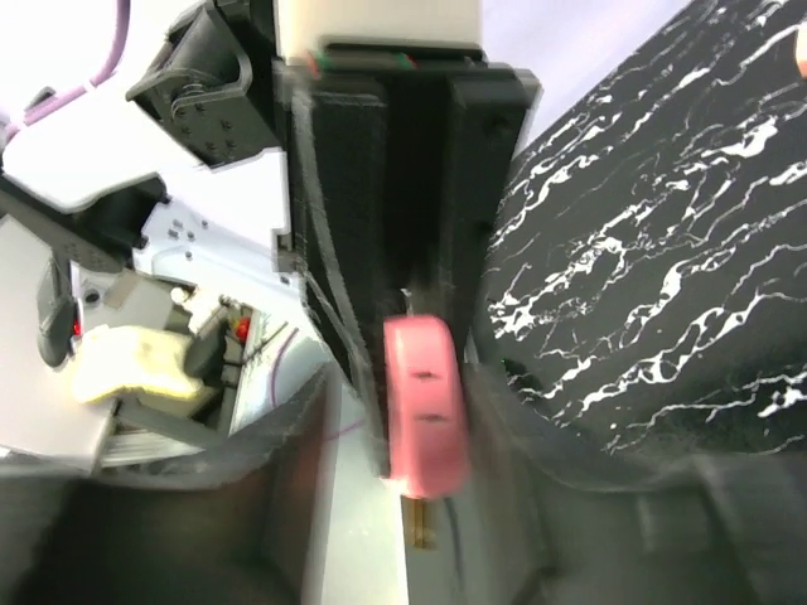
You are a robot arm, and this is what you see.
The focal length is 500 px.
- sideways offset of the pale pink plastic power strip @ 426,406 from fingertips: 7 mm right
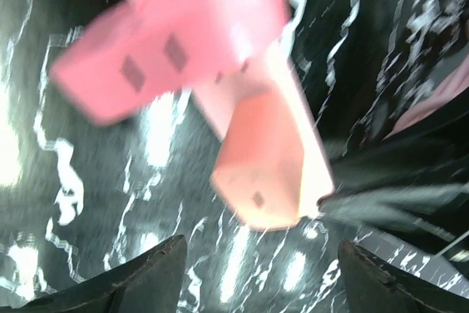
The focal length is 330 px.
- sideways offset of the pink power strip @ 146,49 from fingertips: 28 mm left
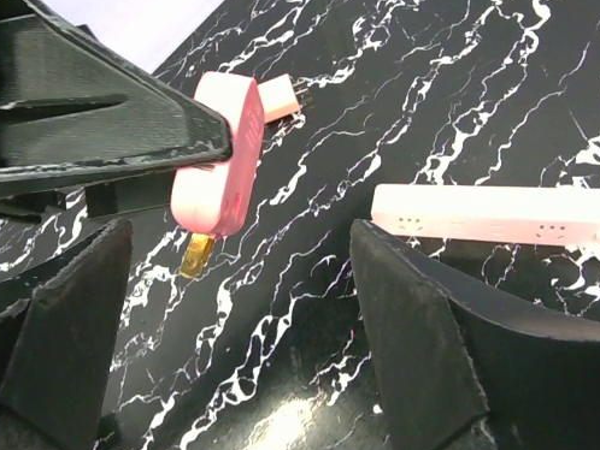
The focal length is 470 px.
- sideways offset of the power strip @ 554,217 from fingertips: 220 mm right
